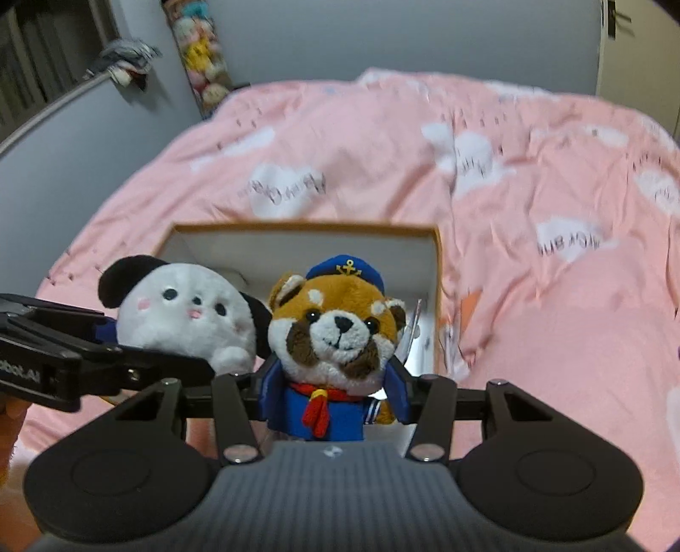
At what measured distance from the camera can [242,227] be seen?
31.9 cm

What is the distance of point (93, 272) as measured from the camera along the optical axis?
468mm

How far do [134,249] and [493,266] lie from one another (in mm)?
505

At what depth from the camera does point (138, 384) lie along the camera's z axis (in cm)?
11.1

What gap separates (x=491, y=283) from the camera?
33.7cm

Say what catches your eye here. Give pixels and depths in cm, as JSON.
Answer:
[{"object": "sailor plush", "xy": [336, 336], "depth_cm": 12.9}]

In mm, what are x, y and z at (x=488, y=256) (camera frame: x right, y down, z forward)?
(191, -38, 364)

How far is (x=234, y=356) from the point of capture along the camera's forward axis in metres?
0.150

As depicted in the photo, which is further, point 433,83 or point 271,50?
point 271,50

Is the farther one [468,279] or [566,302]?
[468,279]

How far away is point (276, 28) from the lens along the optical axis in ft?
4.647

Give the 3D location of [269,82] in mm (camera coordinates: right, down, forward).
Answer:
(-438, -1343, 1741)

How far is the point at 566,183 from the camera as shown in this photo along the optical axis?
16.96 inches

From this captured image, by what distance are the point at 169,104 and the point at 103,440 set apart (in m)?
2.155

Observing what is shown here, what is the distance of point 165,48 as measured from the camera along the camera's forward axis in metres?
1.348

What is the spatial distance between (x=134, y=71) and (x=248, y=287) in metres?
1.631

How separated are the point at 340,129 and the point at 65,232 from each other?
1420 millimetres

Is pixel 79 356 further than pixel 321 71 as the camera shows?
No
